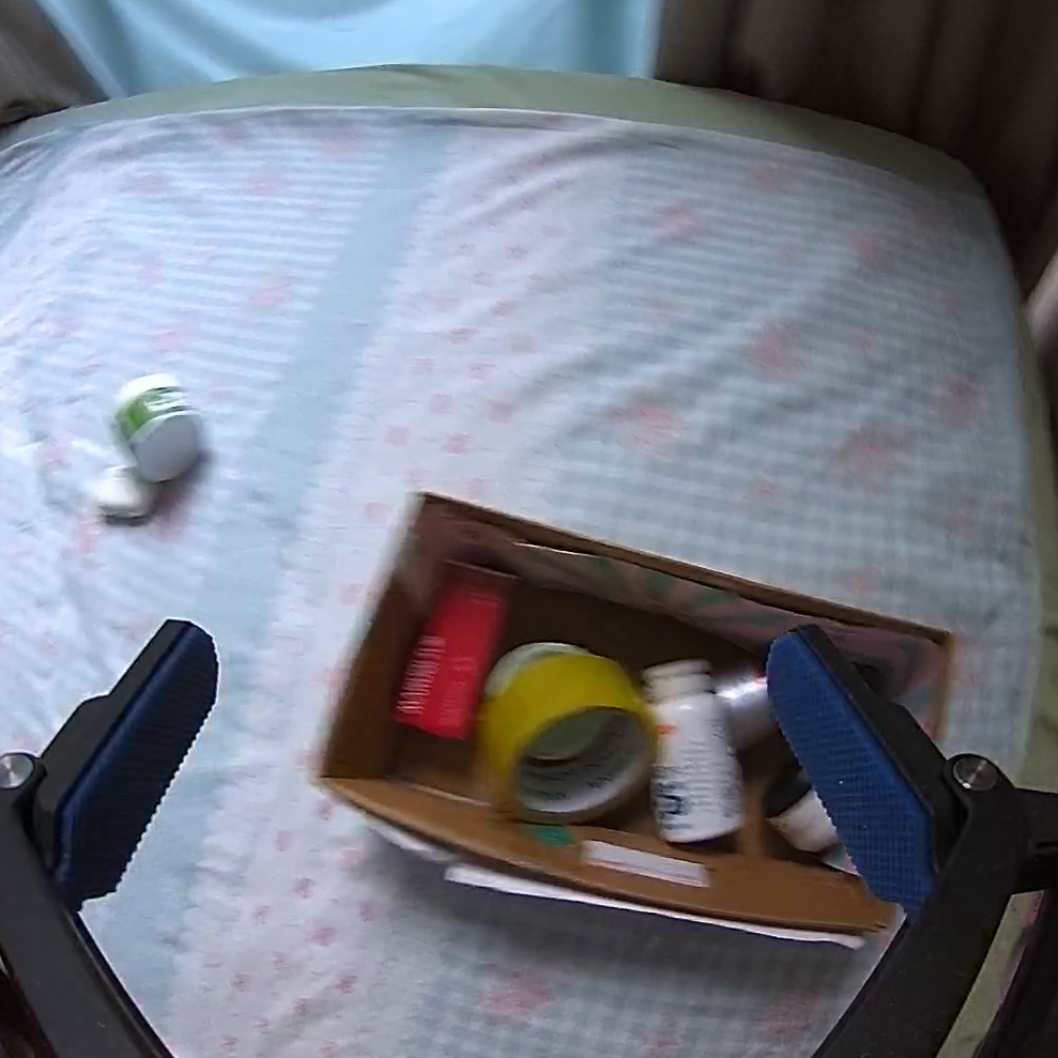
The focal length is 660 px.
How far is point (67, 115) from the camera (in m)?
0.82
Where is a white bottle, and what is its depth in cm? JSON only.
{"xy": [692, 768], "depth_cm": 31.8}
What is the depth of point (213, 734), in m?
0.41
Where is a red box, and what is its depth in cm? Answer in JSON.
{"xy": [451, 669], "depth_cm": 36.8}
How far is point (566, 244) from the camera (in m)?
0.54
